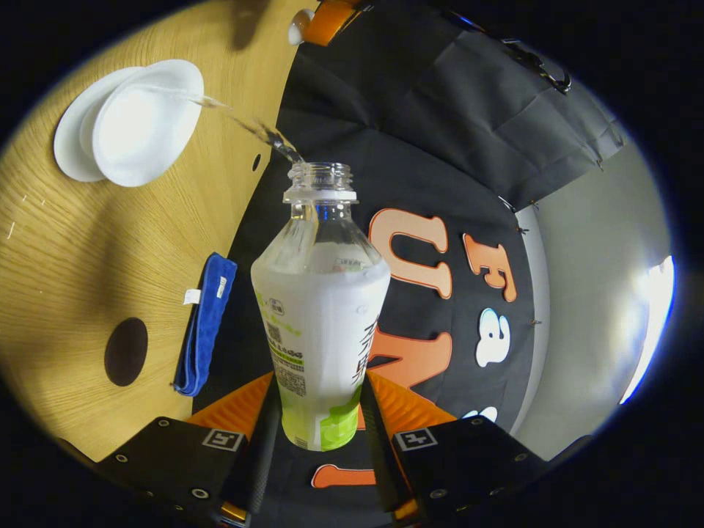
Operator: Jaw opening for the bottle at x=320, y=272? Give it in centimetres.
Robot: 4.9
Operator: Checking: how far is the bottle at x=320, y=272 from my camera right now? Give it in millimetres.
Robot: 81
